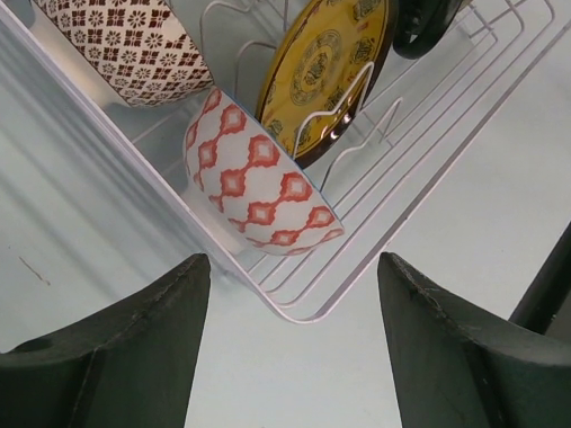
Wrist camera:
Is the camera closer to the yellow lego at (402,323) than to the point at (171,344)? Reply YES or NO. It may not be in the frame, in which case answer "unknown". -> unknown
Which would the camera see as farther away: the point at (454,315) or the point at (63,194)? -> The point at (63,194).
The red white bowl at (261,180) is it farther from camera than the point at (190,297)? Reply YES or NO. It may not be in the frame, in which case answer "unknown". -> YES.
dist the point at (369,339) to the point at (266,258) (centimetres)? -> ~11.0 centimeters.
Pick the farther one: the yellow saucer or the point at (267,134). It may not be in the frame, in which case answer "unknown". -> The yellow saucer.
